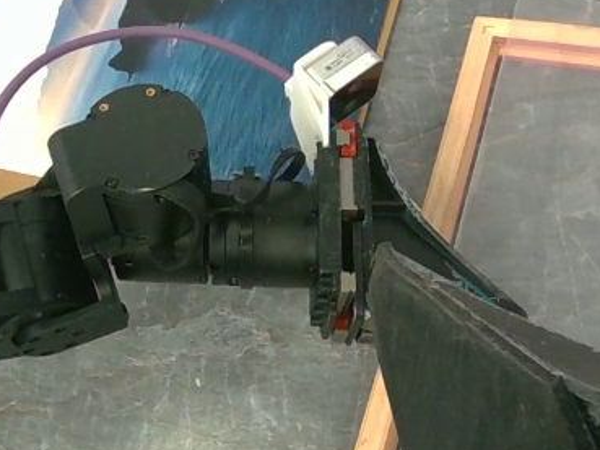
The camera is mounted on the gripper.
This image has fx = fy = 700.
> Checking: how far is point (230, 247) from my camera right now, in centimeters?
Approximately 34.9 cm
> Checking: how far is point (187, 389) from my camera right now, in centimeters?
Approximately 47.2 cm
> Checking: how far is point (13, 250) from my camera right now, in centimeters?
Approximately 32.7 cm
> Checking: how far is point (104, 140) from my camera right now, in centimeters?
Approximately 29.4 cm
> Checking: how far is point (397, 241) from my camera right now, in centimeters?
Approximately 36.9 cm
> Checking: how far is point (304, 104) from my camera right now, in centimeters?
Approximately 38.2 cm
